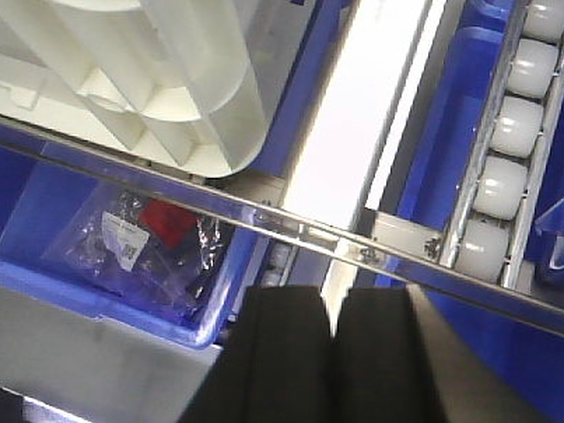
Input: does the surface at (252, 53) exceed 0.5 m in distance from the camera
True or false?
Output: False.
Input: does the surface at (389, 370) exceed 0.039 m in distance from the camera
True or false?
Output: True.
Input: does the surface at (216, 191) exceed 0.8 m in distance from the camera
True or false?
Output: False.
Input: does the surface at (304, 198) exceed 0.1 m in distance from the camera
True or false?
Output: True.
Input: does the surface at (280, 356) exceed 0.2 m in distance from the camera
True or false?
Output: False.
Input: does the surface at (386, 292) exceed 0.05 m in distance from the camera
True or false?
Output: True.
